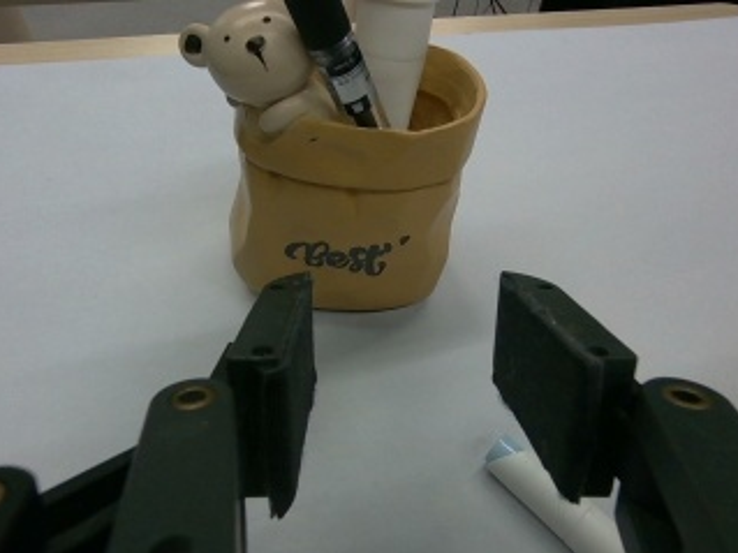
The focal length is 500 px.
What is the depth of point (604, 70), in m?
0.38
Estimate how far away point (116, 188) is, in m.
0.24
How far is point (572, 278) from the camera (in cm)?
21.4
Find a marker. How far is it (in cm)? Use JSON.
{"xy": [343, 75], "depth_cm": 12.4}
